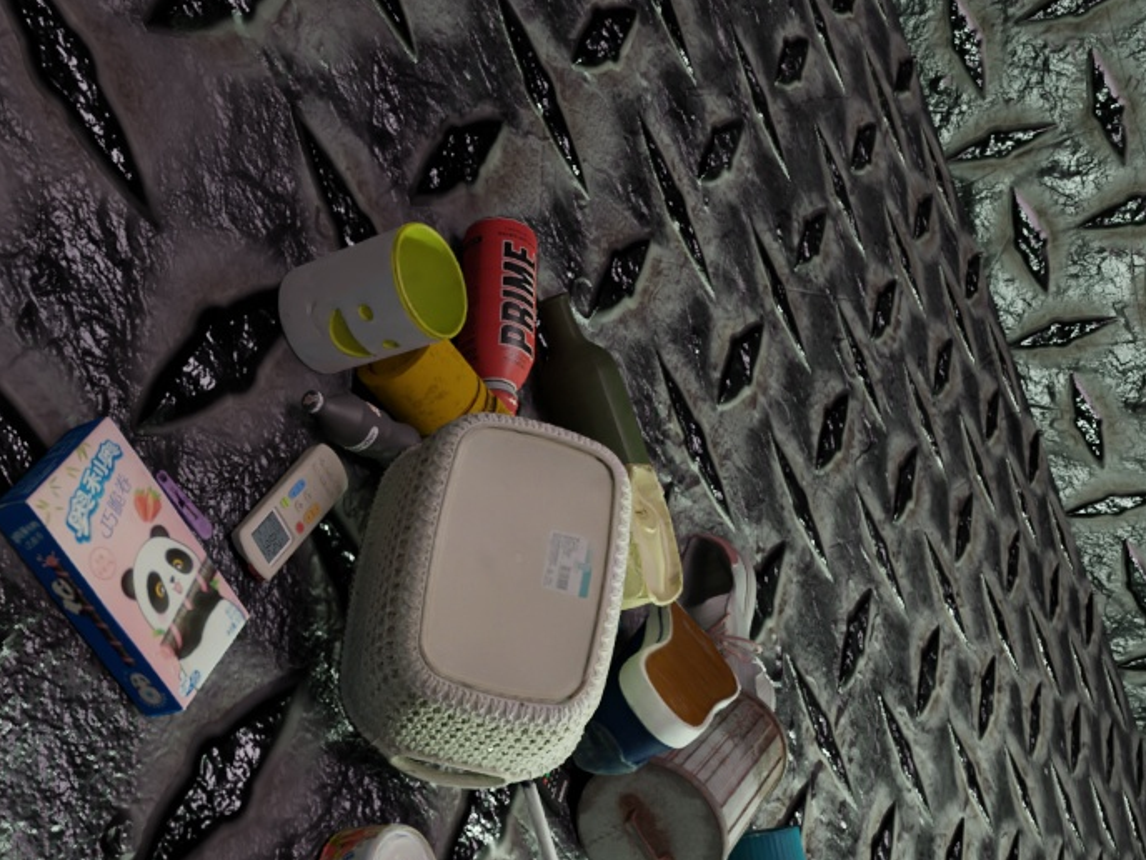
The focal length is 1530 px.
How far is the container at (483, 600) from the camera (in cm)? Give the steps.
Opposite edges: (483, 413), (483, 787)
True span across the view ≈ 25.4 cm
Apparent span = 787 − 413 = 374 px
Distance = focal length × true span / apparent span = 1530 × 25.4 / 374 = 103.9 cm
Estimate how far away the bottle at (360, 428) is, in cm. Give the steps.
Opposite edges: (302, 396), (409, 449)
True span across the view ≈ 8.4 cm
Apparent span = √((409 − 302)² + (449 − 396)²) = 119 px
Distance = focal length × true span / apparent span = 1530 × 8.4 / 119 = 108.0 cm
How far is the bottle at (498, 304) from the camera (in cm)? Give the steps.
Opposite edges: (510, 218), (504, 412)
True span across the view ≈ 15.9 cm
Apparent span = √((510 − 504)² + (412 − 218)²) = 194 px
Distance = focal length × true span / apparent span = 1530 × 15.9 / 194 = 125.4 cm
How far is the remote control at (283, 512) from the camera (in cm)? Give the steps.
Opposite edges: (340, 457), (245, 562)
True span across the view ≈ 9.5 cm
Apparent span = √((340 − 245)² + (562 − 457)²) = 142 px
Distance = focal length × true span / apparent span = 1530 × 9.5 / 142 = 102.4 cm
